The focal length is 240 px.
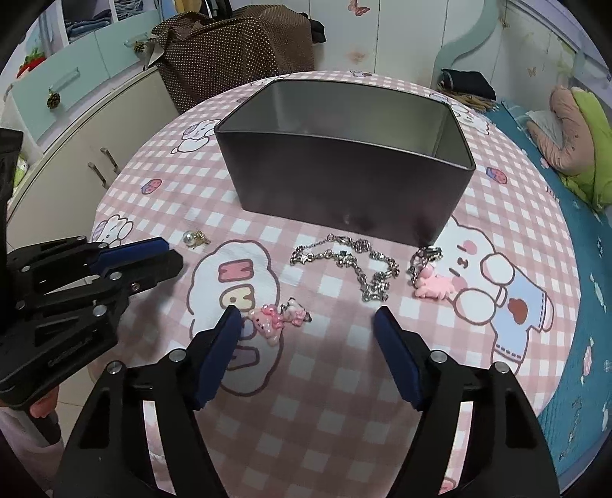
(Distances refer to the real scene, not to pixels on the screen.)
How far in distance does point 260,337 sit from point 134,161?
11.46 inches

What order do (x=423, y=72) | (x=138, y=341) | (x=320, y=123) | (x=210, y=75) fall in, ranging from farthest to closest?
(x=423, y=72) > (x=210, y=75) > (x=320, y=123) > (x=138, y=341)

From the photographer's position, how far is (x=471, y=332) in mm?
110

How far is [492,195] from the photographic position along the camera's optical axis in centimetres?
16.7

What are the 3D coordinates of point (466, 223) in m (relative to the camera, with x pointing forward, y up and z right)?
(0.152, 0.019, 0.124)

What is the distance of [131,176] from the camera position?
22.2 cm

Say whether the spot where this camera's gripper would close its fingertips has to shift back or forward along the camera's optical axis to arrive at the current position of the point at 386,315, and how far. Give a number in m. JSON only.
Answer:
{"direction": "back", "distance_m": 0.025}

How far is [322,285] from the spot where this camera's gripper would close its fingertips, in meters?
0.02

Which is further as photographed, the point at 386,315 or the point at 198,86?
the point at 198,86

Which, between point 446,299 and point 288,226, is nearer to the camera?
point 446,299

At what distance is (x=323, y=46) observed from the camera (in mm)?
1020

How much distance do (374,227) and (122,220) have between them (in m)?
0.23

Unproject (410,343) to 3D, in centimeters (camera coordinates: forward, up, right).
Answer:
(8.1, -3.7, 4.1)

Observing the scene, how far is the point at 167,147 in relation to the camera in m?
0.25

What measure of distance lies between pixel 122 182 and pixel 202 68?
720 millimetres

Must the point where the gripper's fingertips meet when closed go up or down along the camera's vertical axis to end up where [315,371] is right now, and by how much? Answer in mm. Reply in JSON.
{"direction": "down", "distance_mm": 26}

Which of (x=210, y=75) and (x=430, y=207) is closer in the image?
(x=430, y=207)

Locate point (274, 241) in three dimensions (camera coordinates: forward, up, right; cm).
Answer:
(15.5, 0.5, -2.1)

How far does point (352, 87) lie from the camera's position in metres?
0.15

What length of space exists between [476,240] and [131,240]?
0.28m

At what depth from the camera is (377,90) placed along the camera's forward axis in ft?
0.48

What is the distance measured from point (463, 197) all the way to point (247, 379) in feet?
0.68

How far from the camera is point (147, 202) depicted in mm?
190

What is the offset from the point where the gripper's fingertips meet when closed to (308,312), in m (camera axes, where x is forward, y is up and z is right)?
(-0.002, 0.002, 0.000)

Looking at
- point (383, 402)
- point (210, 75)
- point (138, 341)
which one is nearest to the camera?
point (383, 402)

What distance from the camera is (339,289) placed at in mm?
134

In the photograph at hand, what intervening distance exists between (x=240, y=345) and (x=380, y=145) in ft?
0.41
